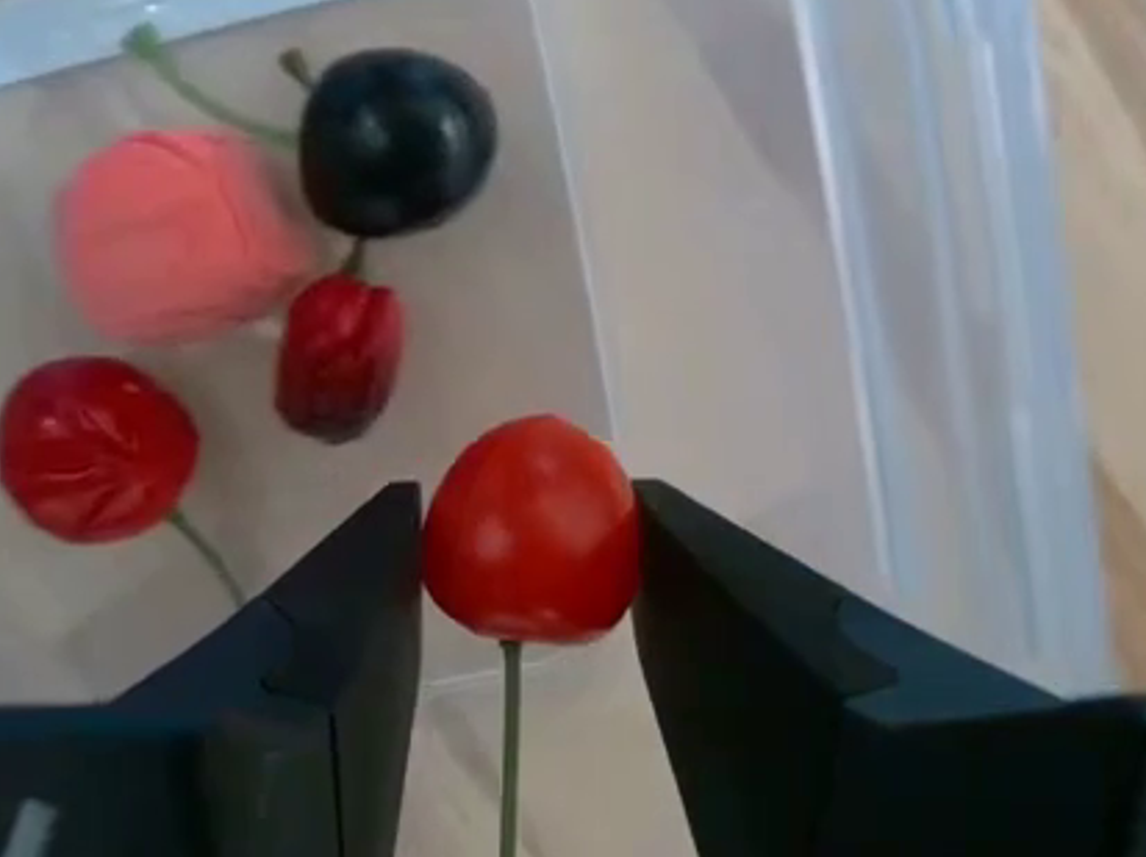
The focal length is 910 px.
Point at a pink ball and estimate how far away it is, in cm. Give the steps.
Location: (181, 237)
Edge pixels: (62, 270), (281, 197)
Span in the image = √((281 − 62)² + (270 − 197)²) = 231 px
Real span ≈ 2.8 cm
Depth = focal length × real span / span in the image = 910 × 2.8 / 231 = 11.0 cm
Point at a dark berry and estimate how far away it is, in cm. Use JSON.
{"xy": [398, 137], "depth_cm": 11.1}
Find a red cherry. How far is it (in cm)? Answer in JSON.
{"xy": [534, 531], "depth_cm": 9.2}
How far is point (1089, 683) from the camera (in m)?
0.132
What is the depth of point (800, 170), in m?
0.125
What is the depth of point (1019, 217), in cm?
12.4
